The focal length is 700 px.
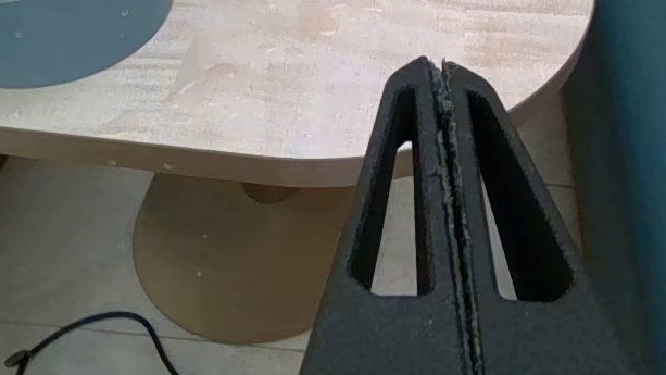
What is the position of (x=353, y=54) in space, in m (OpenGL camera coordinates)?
(0.010, 0.064, -0.330)

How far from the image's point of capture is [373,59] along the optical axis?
12.93 inches

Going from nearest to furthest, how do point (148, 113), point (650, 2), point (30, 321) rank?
point (148, 113) → point (650, 2) → point (30, 321)

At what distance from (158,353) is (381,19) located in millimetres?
787

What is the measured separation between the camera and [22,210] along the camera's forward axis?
1161 millimetres

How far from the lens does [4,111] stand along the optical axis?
31.3 cm

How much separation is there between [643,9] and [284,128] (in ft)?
2.155

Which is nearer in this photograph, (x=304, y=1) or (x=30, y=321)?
(x=304, y=1)

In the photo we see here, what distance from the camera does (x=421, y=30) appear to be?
0.339 m

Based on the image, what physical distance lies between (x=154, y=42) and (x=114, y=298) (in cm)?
79.5

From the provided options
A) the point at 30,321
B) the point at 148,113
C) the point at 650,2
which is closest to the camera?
the point at 148,113

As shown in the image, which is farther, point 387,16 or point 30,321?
point 30,321

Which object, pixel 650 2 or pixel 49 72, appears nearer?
pixel 49 72

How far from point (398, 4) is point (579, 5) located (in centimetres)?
9.5

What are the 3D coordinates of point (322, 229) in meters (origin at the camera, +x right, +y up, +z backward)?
(-0.016, -0.065, -1.128)

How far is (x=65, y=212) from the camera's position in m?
1.154

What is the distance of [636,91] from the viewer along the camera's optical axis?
2.400 ft

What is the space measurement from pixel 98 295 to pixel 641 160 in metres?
0.777

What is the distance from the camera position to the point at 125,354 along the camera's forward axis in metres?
1.016

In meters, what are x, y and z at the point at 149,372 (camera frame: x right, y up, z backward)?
(-0.250, -0.250, -1.001)

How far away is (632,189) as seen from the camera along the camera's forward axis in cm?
68.4

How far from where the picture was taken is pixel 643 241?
2.136ft

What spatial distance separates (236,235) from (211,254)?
4.9 cm
